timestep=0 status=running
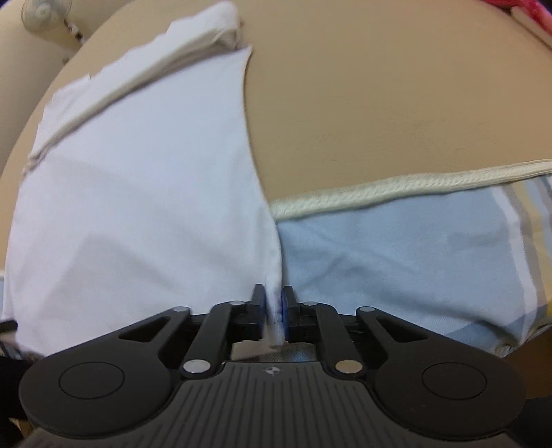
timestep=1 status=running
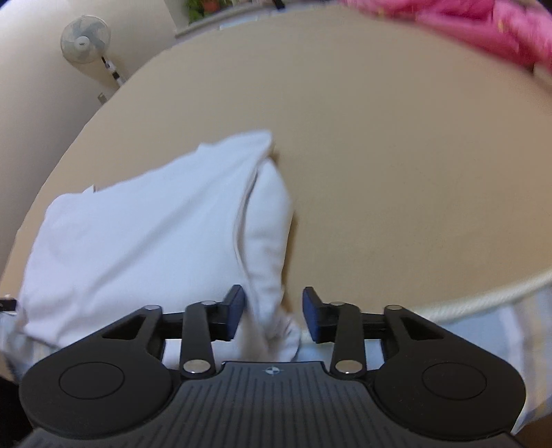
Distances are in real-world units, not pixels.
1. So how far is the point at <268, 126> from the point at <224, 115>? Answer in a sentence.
The distance from the point at <268, 126> to the point at <224, 115> is 0.111 m.
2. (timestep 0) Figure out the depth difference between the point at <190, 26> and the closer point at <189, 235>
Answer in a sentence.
Subtracting the depth of the point at <189, 235> from that of the point at <190, 26> gives 0.118 m.
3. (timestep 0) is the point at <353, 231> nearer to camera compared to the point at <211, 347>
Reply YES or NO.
NO
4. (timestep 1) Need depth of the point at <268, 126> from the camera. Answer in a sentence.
The distance between the camera and the point at <268, 126> comes out to 0.375 m.
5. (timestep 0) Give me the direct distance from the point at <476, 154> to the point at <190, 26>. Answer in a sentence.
Between the point at <476, 154> and the point at <190, 26>, the distance is 0.410 m.
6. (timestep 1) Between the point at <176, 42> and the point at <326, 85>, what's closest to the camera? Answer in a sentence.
Of the point at <176, 42> and the point at <326, 85>, nearest the camera position is the point at <326, 85>.
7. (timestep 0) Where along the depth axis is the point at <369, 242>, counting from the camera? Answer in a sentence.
From the lens, the point at <369, 242> is about 0.148 m away.
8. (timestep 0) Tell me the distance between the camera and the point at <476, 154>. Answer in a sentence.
Looking through the camera, the point at <476, 154> is about 0.149 m away.
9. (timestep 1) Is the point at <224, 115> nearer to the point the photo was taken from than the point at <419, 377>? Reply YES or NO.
NO
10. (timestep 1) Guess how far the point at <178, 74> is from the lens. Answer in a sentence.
The distance from the camera to the point at <178, 74> is 0.742 m.
